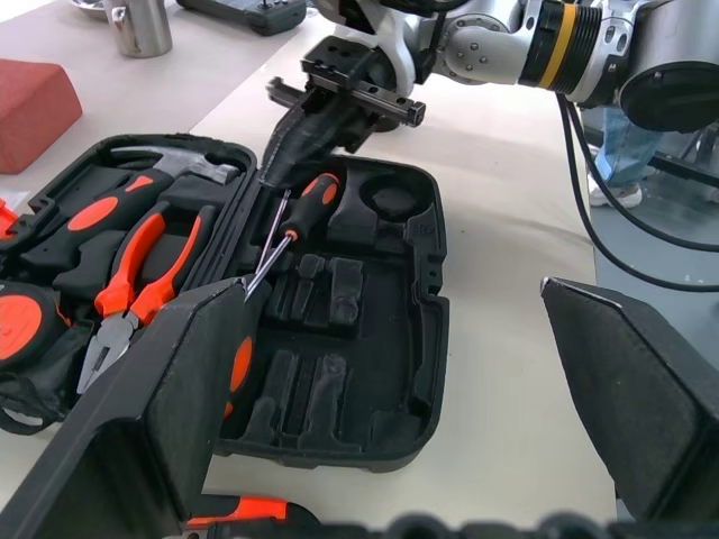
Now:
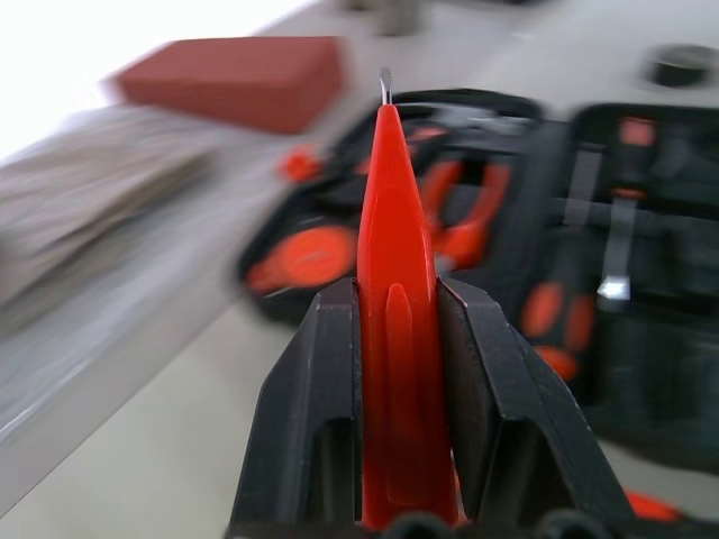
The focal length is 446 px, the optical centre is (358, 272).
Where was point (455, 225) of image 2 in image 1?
[155, 280]
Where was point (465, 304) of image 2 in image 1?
on the gripper
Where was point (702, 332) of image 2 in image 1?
[335, 356]
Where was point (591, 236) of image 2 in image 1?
[266, 282]
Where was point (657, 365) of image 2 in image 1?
[297, 390]
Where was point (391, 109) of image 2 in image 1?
moved
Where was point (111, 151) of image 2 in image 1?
out of view
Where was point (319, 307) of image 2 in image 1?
on the gripper
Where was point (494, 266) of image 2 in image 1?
hidden
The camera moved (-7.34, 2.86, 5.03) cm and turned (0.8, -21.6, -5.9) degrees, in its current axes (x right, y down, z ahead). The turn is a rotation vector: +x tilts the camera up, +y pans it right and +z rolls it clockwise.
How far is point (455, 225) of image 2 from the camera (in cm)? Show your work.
In image 1: (155, 280)
Lens distortion: small
Corrected for the turn = (155, 280) rotated by (-0.8, 21.6, 5.9) degrees = (335, 274)
Shift in x = 335 - 455 = -120 px
Pixels from centre = 335 - 358 = -23 px
Depth = (focal length · move right - pixels from centre · move ahead) / shift = (446 · (-7.34) - (-23) · 5.03) / (-120) = (-3273.64 - (-115.69)) / (-120) = -3157.95 / (-120) = 26.3 cm
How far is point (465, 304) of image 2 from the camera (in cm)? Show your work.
In image 1: it moves with the camera, so can't triangulate
Depth ≈ 7.7 cm
